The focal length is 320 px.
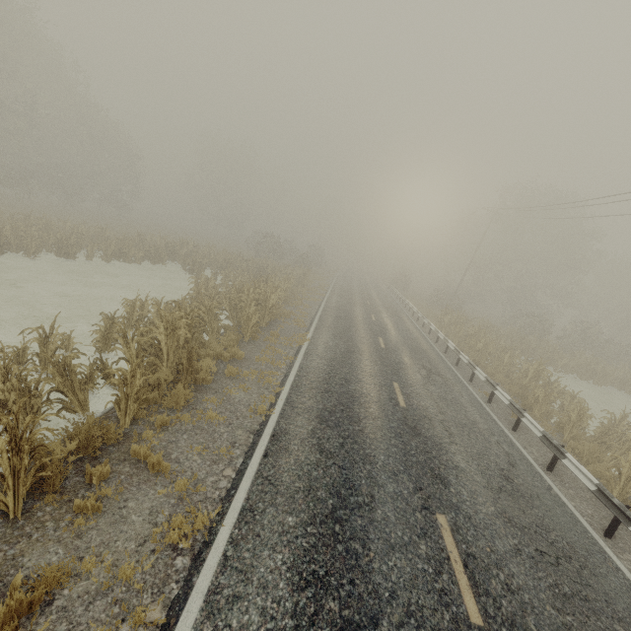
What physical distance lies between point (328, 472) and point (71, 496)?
14.0 ft

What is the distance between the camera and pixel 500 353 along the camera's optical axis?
60.6 ft

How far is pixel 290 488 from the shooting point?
571 centimetres

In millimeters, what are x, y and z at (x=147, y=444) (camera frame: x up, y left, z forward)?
(-2504, 3272, 6141)

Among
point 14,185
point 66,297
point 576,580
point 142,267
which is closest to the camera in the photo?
point 576,580

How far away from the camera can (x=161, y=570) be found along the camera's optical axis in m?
4.13

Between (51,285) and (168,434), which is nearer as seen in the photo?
(168,434)

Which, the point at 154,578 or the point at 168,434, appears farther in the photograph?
the point at 168,434

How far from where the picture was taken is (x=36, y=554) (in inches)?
156

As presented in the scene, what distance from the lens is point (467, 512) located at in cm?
617

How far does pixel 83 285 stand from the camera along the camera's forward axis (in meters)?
16.4

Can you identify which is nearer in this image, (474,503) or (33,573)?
(33,573)

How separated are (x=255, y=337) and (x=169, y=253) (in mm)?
16267

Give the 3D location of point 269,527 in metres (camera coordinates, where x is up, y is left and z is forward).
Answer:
(-3.28, 0.71, 4.88)

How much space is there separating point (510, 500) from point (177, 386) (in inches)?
308

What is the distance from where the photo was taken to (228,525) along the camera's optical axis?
478 cm

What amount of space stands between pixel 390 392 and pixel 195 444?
21.3ft

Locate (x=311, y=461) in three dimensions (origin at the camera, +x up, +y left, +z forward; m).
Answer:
(-3.01, 0.09, 6.50)

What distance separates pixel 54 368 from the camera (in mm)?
6465

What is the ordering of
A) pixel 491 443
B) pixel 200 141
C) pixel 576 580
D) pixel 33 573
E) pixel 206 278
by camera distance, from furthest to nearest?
pixel 200 141 > pixel 206 278 > pixel 491 443 > pixel 576 580 > pixel 33 573

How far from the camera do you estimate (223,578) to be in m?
4.07
